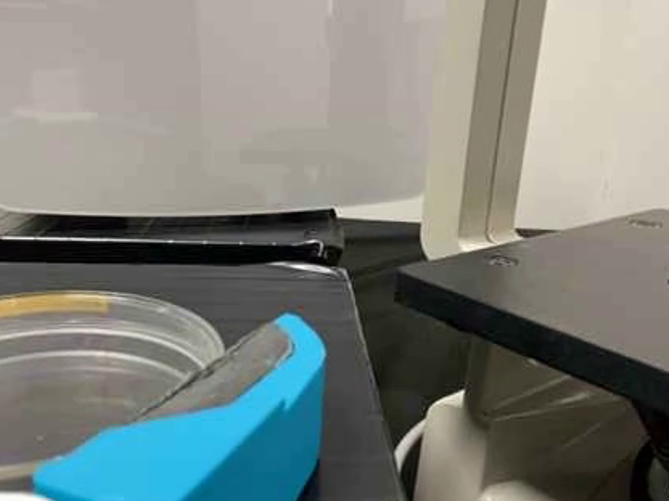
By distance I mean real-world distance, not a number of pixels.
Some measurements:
| point-to-point distance the point at x=407, y=113–the point at x=328, y=206 | 7.2 cm. |
| the point at x=304, y=166 observed depth | 43.2 cm. |
| the point at x=489, y=405 distance from viewpoint | 28.5 cm. |
| estimated depth of the point at x=415, y=44 | 42.2 cm. |
